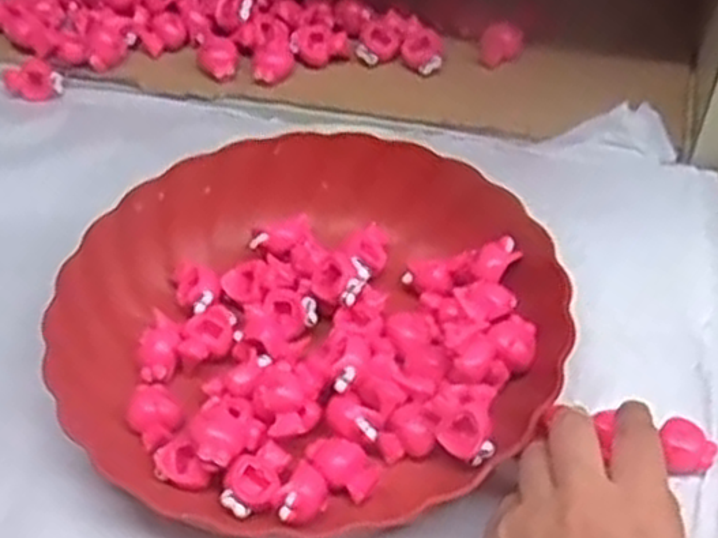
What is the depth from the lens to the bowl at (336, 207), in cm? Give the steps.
Edges: (43, 333), (576, 333)
Real size across the view ~ 26.8 cm
Size in pixels = 576 - 43 = 533 px
Focal length ~ 980 px
Distance = focal length * real size / size in pixels = 980 * 26.8 / 533 = 49.3 cm
